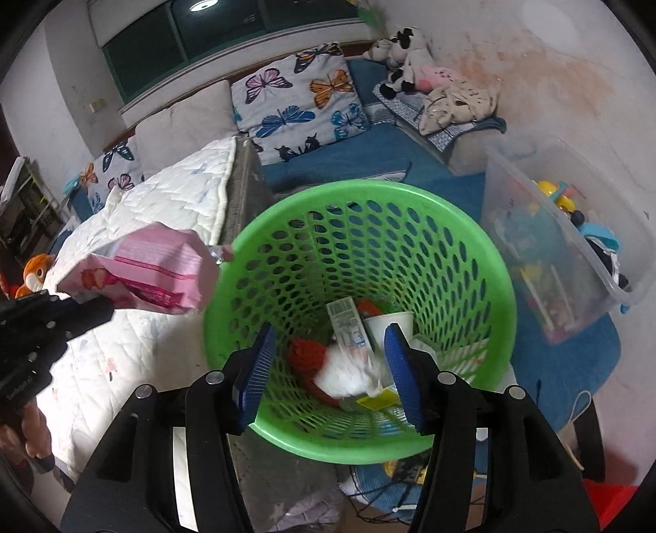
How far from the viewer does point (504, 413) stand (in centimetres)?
5.3

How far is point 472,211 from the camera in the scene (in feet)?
2.04

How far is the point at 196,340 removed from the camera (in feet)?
0.64

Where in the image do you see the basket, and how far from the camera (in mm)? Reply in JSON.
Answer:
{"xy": [410, 196], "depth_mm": 256}

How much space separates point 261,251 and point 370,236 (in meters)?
0.14

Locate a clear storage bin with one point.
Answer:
(554, 230)

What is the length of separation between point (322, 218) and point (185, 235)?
17.6cm

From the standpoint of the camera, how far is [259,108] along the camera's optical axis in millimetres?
930

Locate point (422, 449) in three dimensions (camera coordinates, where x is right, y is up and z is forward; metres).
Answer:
(0.059, -0.120, 0.123)

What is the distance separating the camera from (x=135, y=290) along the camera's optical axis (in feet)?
0.38

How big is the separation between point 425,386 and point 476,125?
0.83 m

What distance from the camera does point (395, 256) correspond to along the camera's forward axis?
330 millimetres

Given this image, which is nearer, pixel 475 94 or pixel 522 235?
pixel 522 235

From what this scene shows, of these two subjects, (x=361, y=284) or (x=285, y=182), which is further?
(x=285, y=182)

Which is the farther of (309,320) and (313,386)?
(309,320)

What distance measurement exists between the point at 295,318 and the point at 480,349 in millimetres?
250

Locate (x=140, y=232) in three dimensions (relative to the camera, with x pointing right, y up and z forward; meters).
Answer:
(-0.122, 0.020, 0.129)

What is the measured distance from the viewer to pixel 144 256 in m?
0.12

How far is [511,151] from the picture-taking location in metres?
0.45
